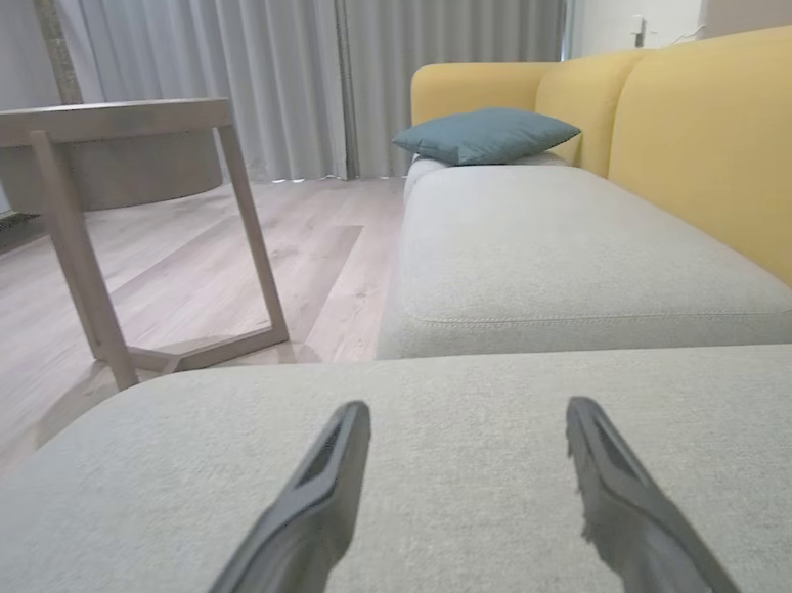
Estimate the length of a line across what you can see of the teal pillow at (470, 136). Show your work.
Physical size ≈ 64.2 cm
Edges: (394, 139), (579, 133)
Apparent size = √((579 - 394)² + (139 - 133)²) = 185 px
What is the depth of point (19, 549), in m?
0.26
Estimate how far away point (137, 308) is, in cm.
150.6
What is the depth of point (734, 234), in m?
0.86
